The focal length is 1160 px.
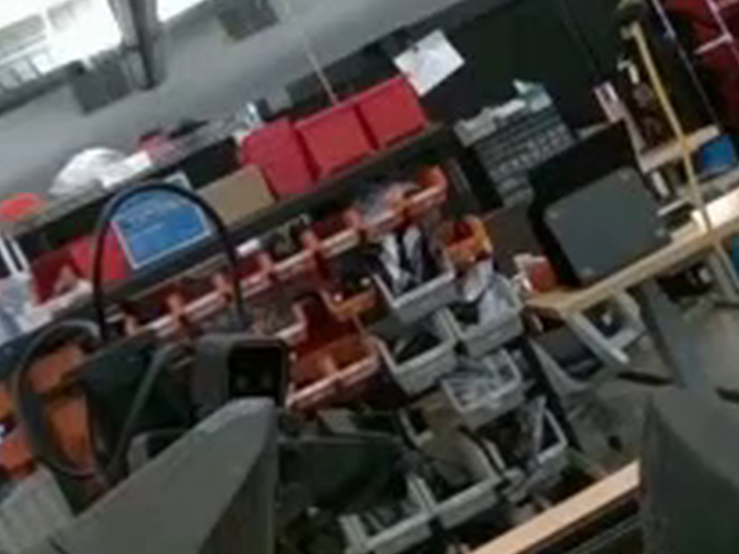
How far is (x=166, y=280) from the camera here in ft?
8.020

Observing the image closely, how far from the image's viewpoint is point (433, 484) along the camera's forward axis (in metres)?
2.535

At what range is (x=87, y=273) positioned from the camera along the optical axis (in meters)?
2.544

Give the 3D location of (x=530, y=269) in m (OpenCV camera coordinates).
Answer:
(0.373, -0.018, 2.724)

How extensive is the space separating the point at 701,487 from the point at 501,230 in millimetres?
2681

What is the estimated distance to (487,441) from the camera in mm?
2507

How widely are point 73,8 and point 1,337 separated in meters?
2.286

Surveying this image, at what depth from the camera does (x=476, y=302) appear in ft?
8.281

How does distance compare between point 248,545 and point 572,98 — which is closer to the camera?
point 248,545

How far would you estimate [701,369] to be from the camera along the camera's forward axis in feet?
9.838

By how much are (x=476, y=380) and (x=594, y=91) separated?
3.026 metres

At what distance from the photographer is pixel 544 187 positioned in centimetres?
252.6

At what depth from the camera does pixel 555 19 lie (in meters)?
5.202

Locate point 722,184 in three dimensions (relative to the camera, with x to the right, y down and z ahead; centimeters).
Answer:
(86.1, -22.9, 284.0)

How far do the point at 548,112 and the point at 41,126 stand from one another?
2.236 m

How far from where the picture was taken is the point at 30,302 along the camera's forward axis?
299.5 centimetres

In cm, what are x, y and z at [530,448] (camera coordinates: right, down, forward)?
(34.2, 36.7, 250.3)

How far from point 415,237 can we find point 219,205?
0.431 m

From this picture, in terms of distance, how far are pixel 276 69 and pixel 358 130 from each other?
2.665 meters
